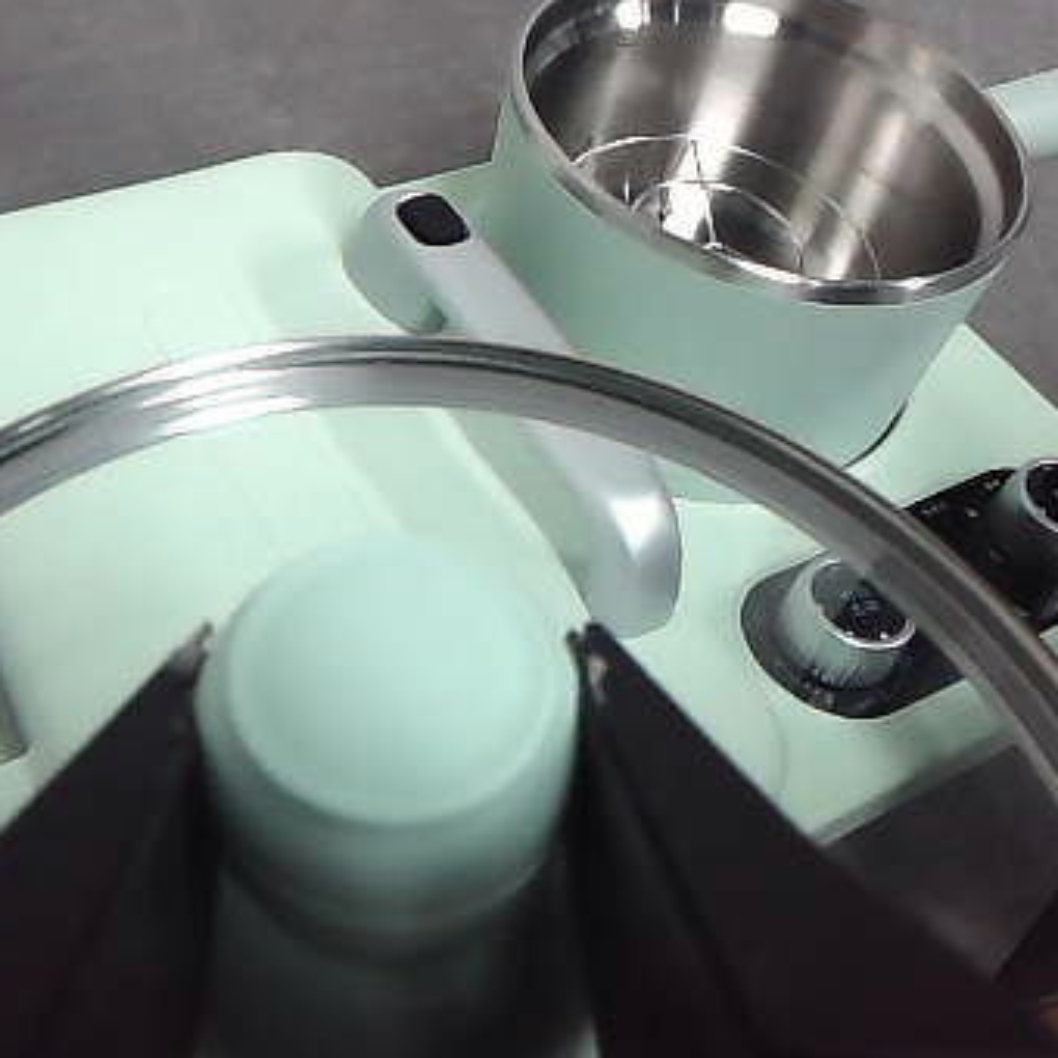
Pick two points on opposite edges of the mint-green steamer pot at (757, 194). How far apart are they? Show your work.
True size ≈ 14.5 cm
Edge pixels: (498, 125), (995, 276)
Size in the image = sqrt((995 - 498)^2 + (276 - 125)^2) = 519 px
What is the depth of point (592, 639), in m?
0.116
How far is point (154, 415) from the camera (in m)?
0.176
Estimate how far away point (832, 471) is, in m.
0.173
